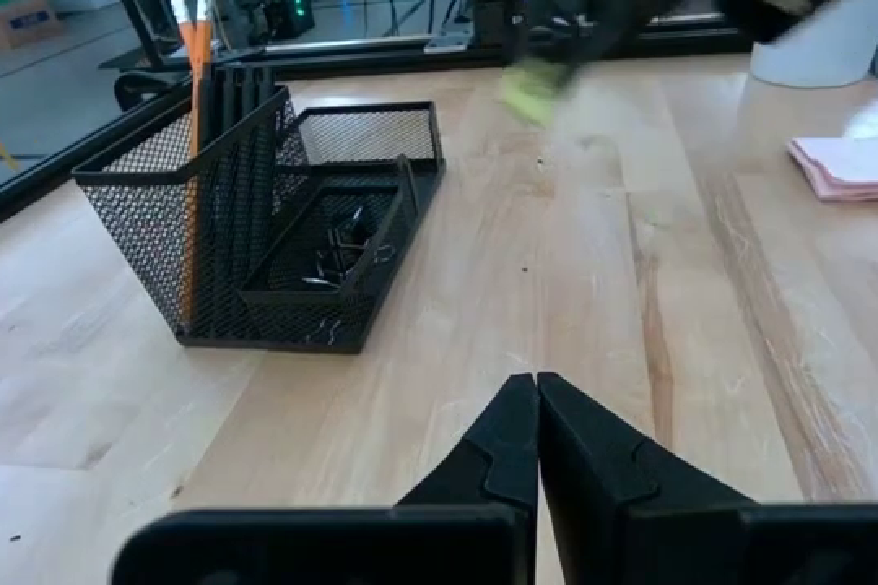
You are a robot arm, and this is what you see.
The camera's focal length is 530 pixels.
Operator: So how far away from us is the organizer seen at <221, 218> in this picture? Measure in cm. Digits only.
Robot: 24.4
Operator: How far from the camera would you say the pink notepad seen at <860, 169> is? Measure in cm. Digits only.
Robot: 31.4
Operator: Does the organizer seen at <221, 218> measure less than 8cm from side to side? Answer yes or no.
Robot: no
